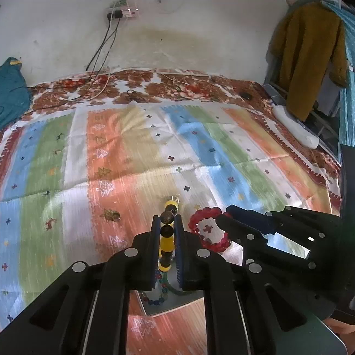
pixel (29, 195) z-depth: 285 millimetres
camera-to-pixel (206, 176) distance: 448 millimetres
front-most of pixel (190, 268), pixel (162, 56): pixel (190, 268)
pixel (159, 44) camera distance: 759 millimetres
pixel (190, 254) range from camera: 78 millimetres
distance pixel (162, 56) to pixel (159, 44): 83 millimetres
